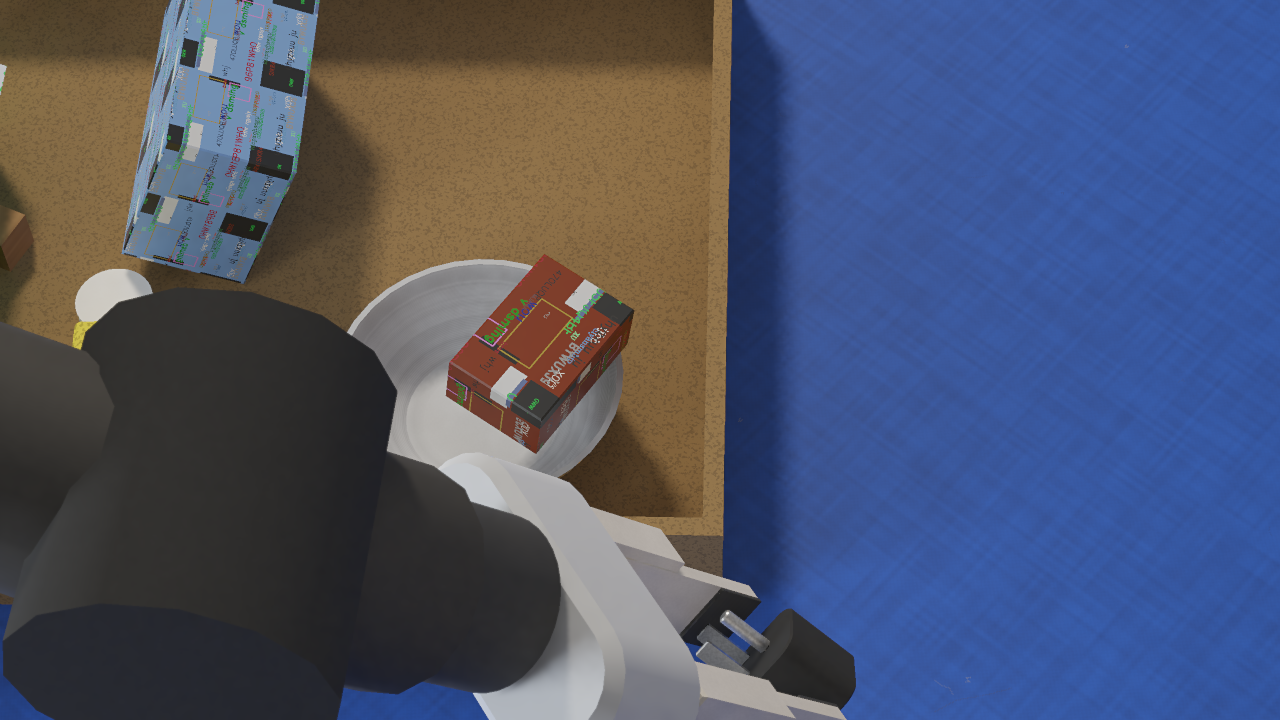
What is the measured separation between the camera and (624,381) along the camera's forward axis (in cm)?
128.6

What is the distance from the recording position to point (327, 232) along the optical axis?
1.342 meters

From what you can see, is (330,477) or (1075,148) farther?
(1075,148)

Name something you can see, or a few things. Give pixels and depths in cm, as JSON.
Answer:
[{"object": "charger", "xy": [784, 657], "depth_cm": 82.5}]

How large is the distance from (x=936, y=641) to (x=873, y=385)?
144 mm

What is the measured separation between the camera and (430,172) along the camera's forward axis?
136.3 cm

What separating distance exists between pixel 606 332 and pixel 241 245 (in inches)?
8.03

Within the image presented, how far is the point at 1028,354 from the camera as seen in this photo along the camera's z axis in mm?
1294

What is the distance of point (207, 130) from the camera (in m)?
1.242

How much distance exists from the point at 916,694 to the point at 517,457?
22.4 centimetres

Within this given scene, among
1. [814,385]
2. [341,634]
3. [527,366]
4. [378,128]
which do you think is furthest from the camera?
[378,128]

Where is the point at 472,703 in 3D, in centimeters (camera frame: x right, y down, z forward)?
(-7.6, 15.7, 119.2)

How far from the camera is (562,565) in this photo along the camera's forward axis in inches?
28.83

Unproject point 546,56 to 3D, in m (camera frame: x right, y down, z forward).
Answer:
(-0.050, -0.164, 1.406)

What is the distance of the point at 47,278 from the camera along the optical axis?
1.329 metres

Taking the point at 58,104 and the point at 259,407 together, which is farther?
the point at 58,104

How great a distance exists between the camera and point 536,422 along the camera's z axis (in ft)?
3.906
